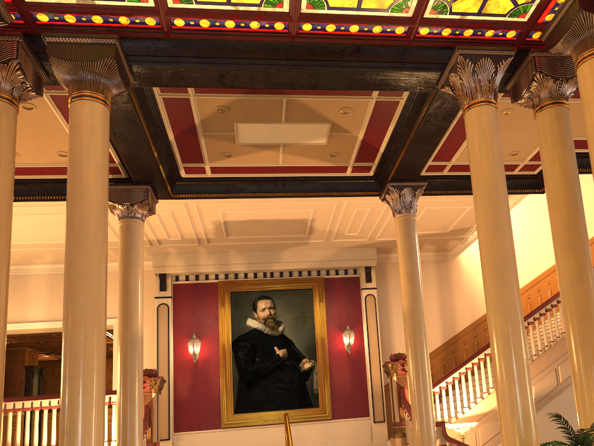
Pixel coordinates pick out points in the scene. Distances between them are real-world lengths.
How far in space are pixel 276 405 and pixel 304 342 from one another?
1604mm

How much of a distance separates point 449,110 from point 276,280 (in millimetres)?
7322

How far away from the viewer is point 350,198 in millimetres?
10545

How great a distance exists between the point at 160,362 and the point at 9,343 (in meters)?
4.58

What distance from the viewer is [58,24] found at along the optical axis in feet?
19.5

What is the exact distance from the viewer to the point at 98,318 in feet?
16.2

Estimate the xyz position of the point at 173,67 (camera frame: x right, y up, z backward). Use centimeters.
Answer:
(-126, 155, -611)

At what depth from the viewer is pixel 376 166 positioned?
908 centimetres

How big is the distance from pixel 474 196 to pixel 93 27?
4146mm

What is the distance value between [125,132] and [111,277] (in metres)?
7.02

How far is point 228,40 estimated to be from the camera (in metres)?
6.13

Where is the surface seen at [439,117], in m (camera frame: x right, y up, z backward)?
(1.80, 1.33, -7.17)

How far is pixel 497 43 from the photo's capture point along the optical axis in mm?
6295

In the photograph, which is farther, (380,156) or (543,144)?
(380,156)

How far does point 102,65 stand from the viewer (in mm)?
5636

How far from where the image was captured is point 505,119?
7.89m

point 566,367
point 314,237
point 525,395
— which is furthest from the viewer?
point 314,237

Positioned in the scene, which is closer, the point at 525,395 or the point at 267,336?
the point at 525,395

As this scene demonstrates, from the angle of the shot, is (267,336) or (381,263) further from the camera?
(381,263)

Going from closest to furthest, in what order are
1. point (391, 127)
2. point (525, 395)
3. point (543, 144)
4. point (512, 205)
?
point (525, 395) → point (543, 144) → point (391, 127) → point (512, 205)

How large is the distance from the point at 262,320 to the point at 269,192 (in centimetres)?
466

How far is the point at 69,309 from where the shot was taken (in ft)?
16.0

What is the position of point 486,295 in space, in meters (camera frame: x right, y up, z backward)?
(1.90, -0.71, -5.30)
